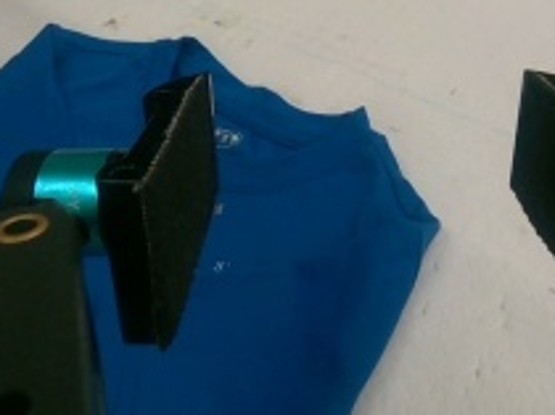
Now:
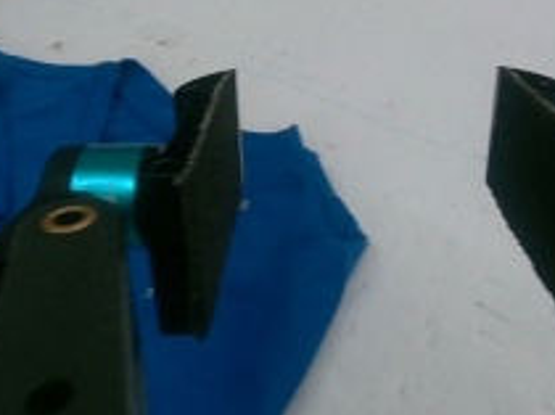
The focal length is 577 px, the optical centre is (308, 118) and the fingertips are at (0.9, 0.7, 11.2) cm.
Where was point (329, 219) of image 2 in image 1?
[399, 201]
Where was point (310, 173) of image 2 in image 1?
[379, 154]
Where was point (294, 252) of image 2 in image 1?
[368, 232]
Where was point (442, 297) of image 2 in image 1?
[516, 282]
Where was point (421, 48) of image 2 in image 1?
[482, 37]
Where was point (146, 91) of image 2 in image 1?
[206, 69]
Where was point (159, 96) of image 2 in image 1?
[219, 74]
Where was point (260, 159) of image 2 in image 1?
[326, 140]
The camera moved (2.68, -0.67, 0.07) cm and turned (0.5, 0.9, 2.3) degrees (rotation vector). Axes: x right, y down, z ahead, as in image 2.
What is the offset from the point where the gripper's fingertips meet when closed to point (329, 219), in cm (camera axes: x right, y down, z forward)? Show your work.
Match in image 1: (399, 201)
Lens distortion: small
With the camera's turn undone = (399, 201) rotated by (-0.5, -0.9, -2.3) degrees = (393, 202)
Shift in x = 393 − 329 = 64 px
Pixels from centre = 393 − 308 = 85 px
Depth = (focal length × move right − pixels from centre × move ahead) / shift = (577 × 2.68 − 85 × 0.07) / 64 = (1546.36 − 5.95) / 64 = 1540.41 / 64 = 24.1 cm
Right of the camera = (x − centre x) × depth / focal length = (329 − 308) × 24.1 / 577 = 0.9 cm
Down from the camera = (y − centre y) × depth / focal length = (219 − 118) × 24.1 / 577 = 4.2 cm
From the fingertips = (right, down, depth) − fingertips = (0.9, 4.2, 24.1) − (0.9, 0.7, 11.2) = (0.0, 3.5, 12.9) cm
Between the fingers? no
